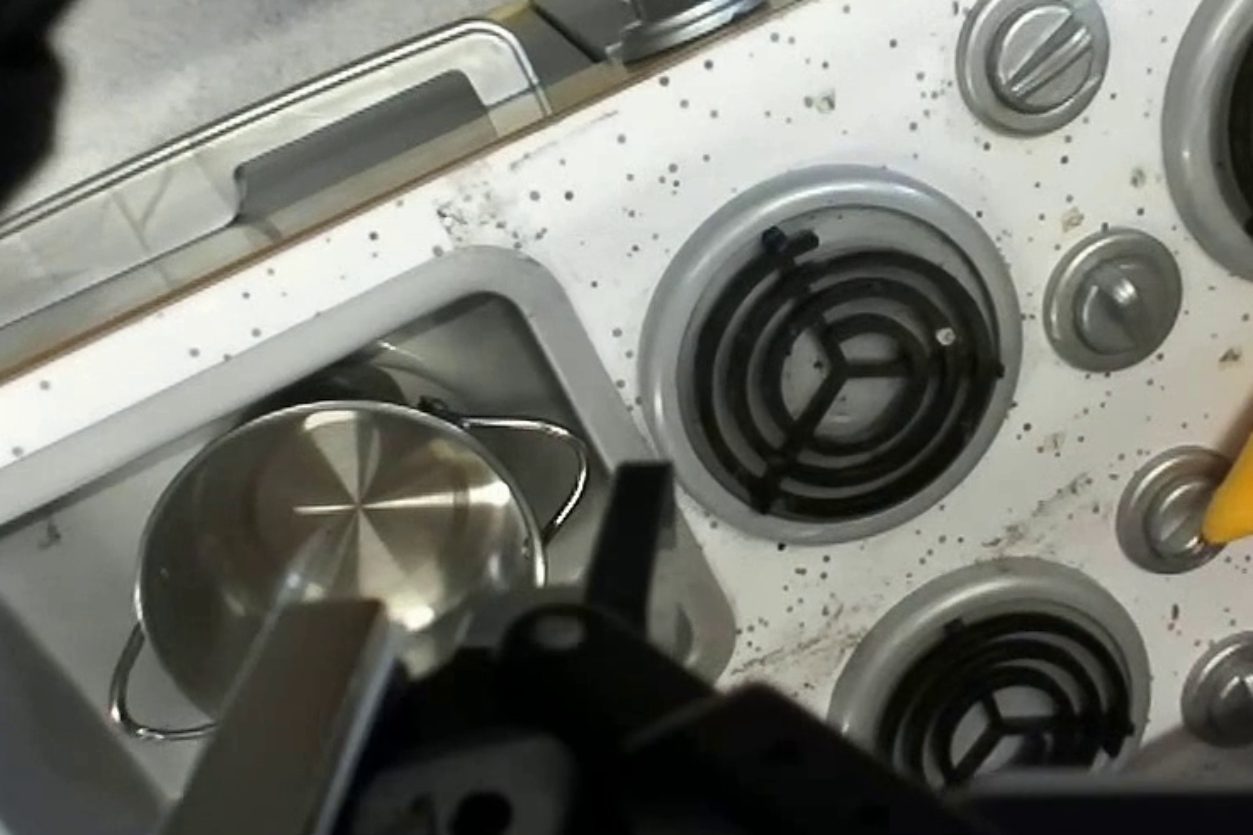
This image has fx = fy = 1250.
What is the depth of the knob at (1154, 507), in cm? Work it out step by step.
Physical span ≈ 3.5 cm
Edges: (1118, 504), (1205, 512)
Span in pixels = √((1205 − 1118)² + (512 − 504)²) = 87 px
Depth = focal length × physical span / span in pixels = 1250 × 3.5 / 87 = 50.3 cm
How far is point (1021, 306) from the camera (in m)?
0.465
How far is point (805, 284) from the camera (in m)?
0.436
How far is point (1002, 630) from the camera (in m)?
0.491
